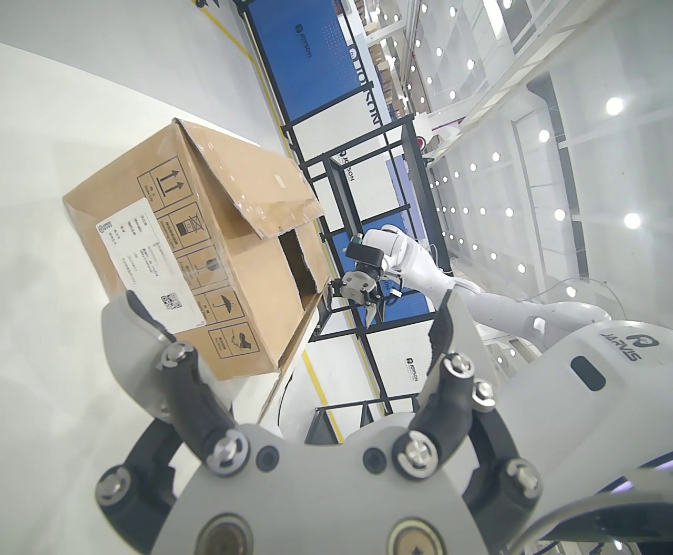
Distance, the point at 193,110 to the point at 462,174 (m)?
about 6.542 meters
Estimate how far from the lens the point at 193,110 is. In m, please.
about 1.463 meters
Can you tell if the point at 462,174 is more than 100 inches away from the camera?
yes
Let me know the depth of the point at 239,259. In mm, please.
about 223 millimeters
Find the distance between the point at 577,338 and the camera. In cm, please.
about 37.2 centimeters
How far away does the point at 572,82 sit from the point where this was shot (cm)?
about 361.1 centimeters
